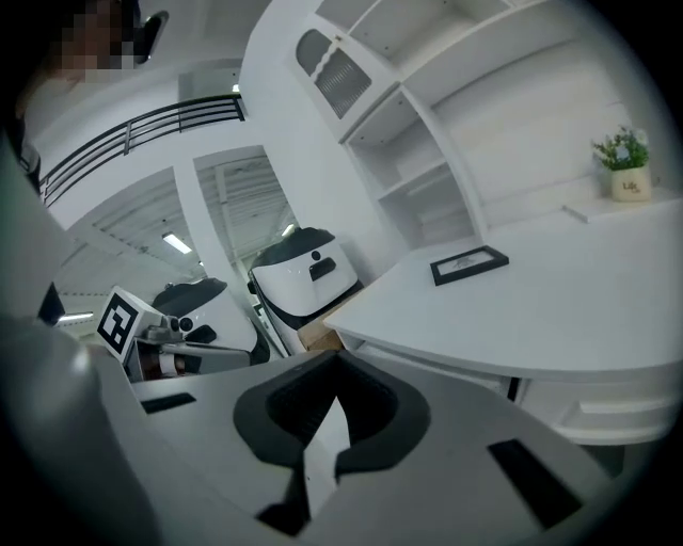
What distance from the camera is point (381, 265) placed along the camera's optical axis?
3.272ft

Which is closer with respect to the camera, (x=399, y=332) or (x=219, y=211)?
(x=399, y=332)

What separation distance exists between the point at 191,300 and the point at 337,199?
3.257ft

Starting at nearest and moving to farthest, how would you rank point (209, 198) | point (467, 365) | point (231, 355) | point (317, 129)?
point (467, 365)
point (231, 355)
point (317, 129)
point (209, 198)

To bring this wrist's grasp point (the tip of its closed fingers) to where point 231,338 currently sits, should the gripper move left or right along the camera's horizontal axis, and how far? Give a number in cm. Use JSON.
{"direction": "left", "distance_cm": 47.3}

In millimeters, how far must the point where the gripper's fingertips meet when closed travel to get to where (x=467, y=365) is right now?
145

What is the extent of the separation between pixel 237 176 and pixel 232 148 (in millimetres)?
871

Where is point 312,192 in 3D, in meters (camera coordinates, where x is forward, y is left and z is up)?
(1.212, 0.232, 0.632)

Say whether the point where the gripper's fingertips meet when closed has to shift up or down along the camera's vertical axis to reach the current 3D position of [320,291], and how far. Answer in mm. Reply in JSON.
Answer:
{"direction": "down", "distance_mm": 55}

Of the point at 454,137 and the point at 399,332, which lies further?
the point at 454,137

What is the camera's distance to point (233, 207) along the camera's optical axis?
2.851 m

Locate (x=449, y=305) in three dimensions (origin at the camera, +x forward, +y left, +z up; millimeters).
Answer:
(224, -173, -55)

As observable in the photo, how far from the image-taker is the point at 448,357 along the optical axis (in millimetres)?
144

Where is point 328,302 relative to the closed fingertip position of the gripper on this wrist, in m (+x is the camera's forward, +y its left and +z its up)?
(0.715, 0.059, -0.111)

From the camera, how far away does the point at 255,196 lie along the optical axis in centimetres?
296.1

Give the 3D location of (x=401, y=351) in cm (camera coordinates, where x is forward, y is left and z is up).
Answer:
(20.1, -8.4, -11.2)

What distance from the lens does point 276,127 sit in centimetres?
115.5

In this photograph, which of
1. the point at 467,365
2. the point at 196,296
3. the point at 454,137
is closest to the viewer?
the point at 467,365

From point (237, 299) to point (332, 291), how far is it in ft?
3.064

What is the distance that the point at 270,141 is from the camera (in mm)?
1345

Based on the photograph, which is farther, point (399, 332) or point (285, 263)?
point (285, 263)

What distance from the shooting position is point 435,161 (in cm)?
33.8

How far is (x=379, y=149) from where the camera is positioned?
0.601 m

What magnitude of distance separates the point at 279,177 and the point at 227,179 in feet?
4.171

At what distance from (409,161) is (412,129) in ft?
0.447

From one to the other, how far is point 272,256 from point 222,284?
0.948 ft

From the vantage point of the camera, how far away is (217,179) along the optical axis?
1678 millimetres
